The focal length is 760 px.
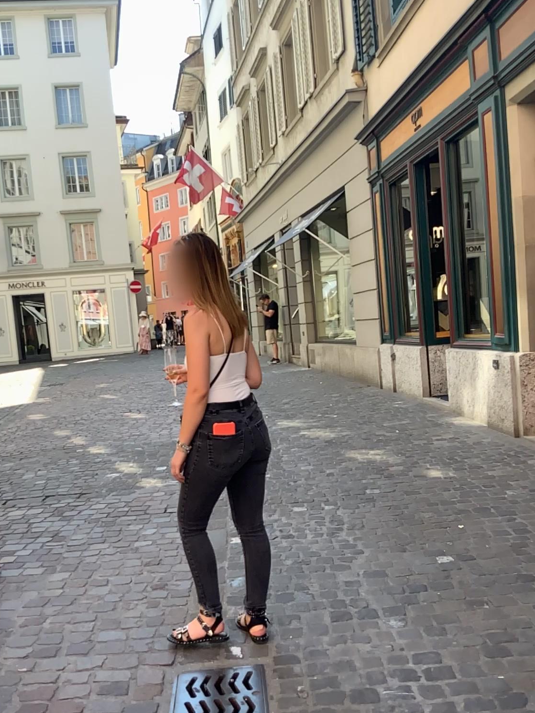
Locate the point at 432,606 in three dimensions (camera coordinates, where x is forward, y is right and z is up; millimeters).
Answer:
(3067, 666, -1013)

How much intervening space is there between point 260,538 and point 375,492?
2.09 metres

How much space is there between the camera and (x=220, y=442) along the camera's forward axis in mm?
2769

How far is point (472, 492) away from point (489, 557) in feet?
3.68

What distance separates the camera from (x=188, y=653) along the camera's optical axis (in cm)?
281

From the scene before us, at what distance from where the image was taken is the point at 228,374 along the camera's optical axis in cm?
277

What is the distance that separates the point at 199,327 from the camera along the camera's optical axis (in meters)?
2.83

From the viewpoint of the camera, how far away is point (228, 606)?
3.19 metres

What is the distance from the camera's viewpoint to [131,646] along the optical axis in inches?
114

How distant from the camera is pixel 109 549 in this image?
4.07 metres

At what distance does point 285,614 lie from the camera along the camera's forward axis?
3.13m

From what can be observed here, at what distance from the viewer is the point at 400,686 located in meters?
2.48

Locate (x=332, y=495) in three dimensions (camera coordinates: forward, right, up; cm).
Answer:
(488, 41, -90)

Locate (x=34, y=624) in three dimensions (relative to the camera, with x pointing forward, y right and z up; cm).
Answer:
(316, -98, -113)
